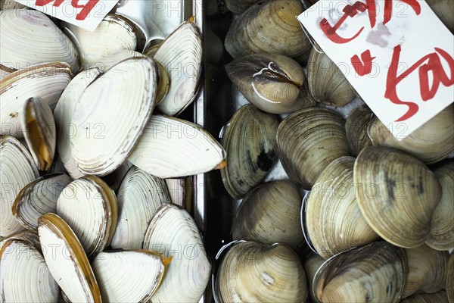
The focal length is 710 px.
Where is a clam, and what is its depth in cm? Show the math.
Position in the image: (113, 115)
Edges: (83, 173), (144, 57)
Span in pixels = √((144 - 83)² + (173 - 57)²) = 131 px
Actual span ≈ 9.3 cm
Distance = focal length · actual span / span in pixels = 710 · 9.3 / 131 = 50.4 cm
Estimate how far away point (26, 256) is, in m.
0.518
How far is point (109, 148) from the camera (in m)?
0.507
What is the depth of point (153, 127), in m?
0.530
